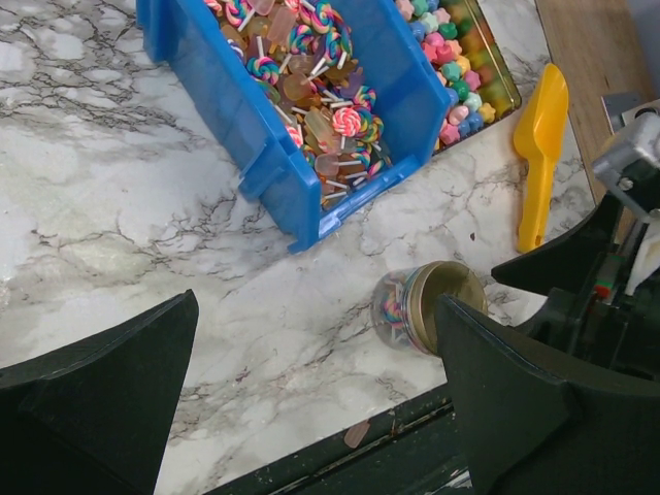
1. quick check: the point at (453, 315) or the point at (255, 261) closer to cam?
In the depth comparison of the point at (453, 315) and the point at (255, 261), the closer one is the point at (453, 315).
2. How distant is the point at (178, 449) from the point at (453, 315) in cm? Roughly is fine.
The real-world distance between the point at (453, 315) and the point at (178, 449) is approximately 27 centimetres.
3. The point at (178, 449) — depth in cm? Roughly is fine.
The distance from the camera to the point at (178, 449) is 30 centimetres.
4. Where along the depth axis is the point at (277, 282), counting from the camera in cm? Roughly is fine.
The range from the camera to the point at (277, 282) is 35 centimetres.
